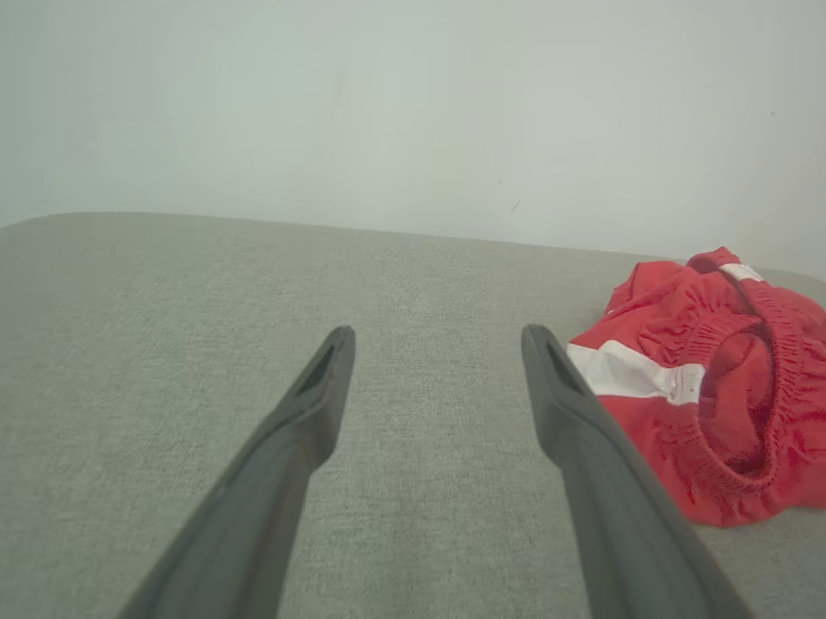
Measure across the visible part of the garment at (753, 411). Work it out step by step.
Actual size ≈ 17.2 cm
Edges: (643, 263), (825, 508)
Size in pixels = √((825 - 643)² + (508 - 263)²) = 305 px
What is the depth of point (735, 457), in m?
0.207
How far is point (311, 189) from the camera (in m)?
0.582
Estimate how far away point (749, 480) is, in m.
0.188
